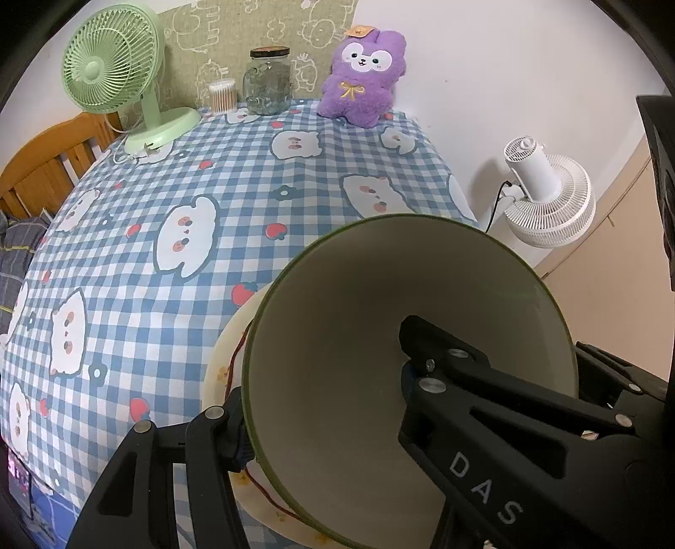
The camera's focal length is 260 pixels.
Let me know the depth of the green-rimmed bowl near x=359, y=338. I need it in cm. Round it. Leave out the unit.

11

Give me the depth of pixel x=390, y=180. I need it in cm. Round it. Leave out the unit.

33

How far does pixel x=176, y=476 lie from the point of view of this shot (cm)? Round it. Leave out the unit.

13

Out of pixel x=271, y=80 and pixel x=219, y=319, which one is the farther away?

pixel x=271, y=80

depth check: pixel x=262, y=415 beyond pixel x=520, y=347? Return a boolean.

False

